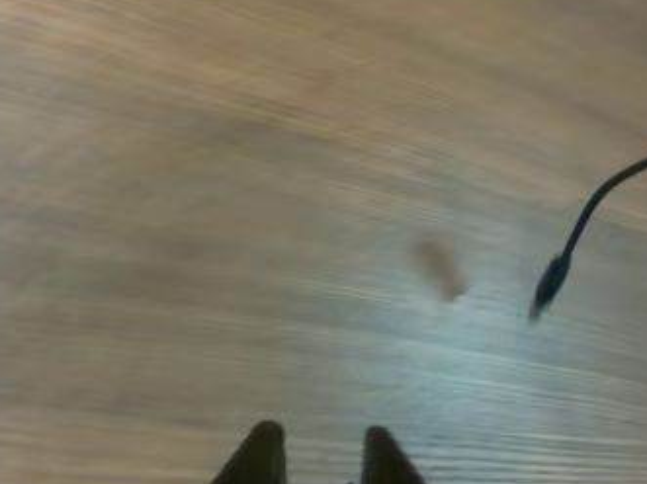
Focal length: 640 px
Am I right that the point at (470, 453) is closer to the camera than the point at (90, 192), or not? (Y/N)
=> N
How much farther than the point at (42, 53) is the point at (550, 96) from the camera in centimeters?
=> 10.2 cm
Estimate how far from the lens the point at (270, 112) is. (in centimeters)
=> 25.9 cm
